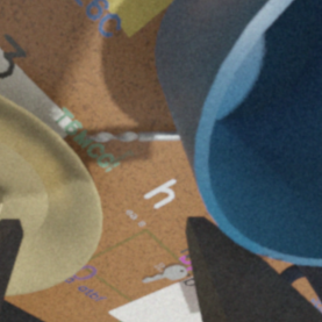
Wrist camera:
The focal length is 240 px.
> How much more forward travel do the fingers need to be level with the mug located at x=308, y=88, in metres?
0.059 metres
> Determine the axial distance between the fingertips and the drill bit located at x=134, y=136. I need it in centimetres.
7.2 centimetres
